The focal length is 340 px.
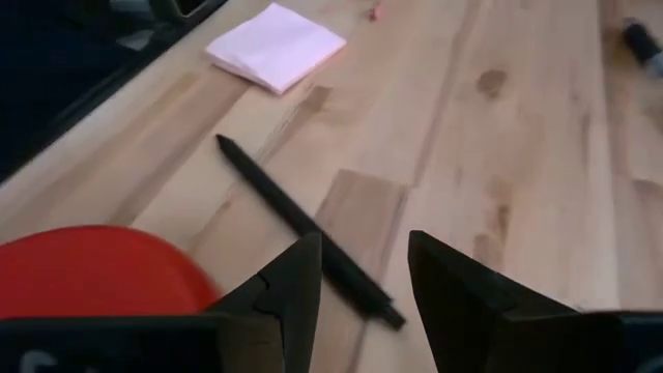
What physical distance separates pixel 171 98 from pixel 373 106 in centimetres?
13.8

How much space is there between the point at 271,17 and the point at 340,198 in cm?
18.1

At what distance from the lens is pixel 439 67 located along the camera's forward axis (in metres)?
0.23

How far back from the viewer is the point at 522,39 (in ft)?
0.81

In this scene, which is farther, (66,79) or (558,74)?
(66,79)

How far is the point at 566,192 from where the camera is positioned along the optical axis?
16.2 cm

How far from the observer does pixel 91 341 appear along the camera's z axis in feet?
0.11

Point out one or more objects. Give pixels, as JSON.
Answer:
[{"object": "thin black pen", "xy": [300, 230]}]

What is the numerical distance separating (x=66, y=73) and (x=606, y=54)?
1.287 feet

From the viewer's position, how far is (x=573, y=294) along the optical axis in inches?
5.20

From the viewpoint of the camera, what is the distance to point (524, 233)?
0.492ft

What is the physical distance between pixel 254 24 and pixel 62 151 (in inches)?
6.25

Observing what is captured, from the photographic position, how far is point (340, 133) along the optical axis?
0.645 feet

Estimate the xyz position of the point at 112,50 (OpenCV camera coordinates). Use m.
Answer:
(-0.184, -0.111, 0.269)

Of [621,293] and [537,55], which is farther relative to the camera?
[537,55]

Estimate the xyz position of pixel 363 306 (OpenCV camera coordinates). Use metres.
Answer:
(0.010, 0.048, 0.135)

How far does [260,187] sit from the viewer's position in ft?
0.57
